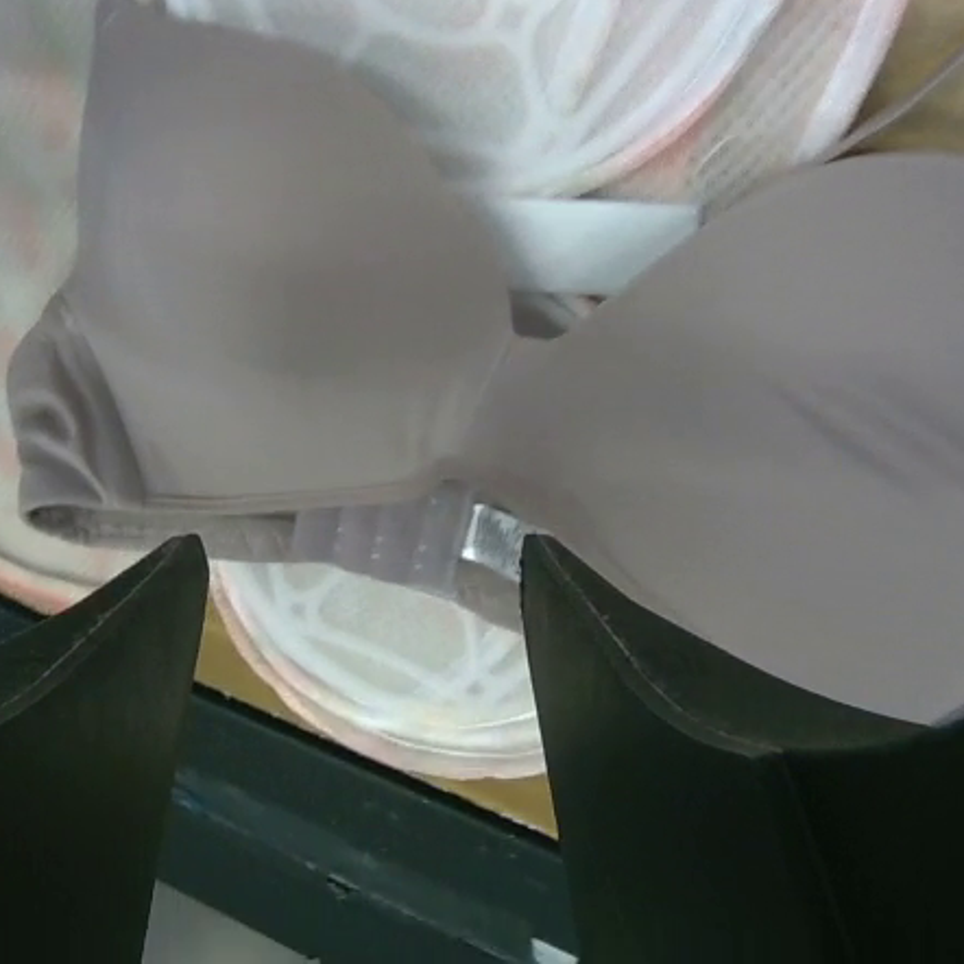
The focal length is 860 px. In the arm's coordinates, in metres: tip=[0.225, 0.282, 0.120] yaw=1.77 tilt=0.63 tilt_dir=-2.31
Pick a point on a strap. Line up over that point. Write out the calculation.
Strap: at (890, 114)
Where the gripper would land: (477, 432)
Error right in the picture: about 0.079 m
Error up in the picture: about 0.071 m
Picture right, in the arm's axes = (cos(yaw), sin(yaw)) = (cos(1.77), sin(1.77)) = (-0.198, 0.980)
Picture up, in the arm's axes = (-sin(yaw), cos(yaw)) = (-0.980, -0.198)
Move = error right * picture right + error up * picture up = 0.079 * (-0.198, 0.980) + 0.071 * (-0.980, -0.198) = (-0.085, 0.063) m
Goal = tip + move = (0.225, 0.282) + (-0.085, 0.063) = (0.140, 0.345) m
Length of the move = sqrt((-0.085)^2 + 0.063^2) = 0.106 m
Lined up already (within 0.02 m)? 0.106 >= 0.02, so no
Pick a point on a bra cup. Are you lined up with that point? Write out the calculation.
Bra cup: at (284, 293)
Where the gripper would land: (477, 432)
Error right in the picture: about -0.052 m
Error up in the picture: about 0.029 m
Picture right, in the arm's axes = (cos(yaw), sin(yaw)) = (cos(1.77), sin(1.77)) = (-0.198, 0.980)
Picture up, in the arm's axes = (-sin(yaw), cos(yaw)) = (-0.980, -0.198)
Move = error right * picture right + error up * picture up = -0.052 * (-0.198, 0.980) + 0.029 * (-0.980, -0.198) = (-0.018, -0.057) m
Goal = tip + move = (0.225, 0.282) + (-0.018, -0.057) = (0.207, 0.225) m
Length of the move = sqrt((-0.018)^2 + (-0.057)^2) = 0.060 m
Lined up (within 0.02 m)? 0.060 >= 0.02, so no
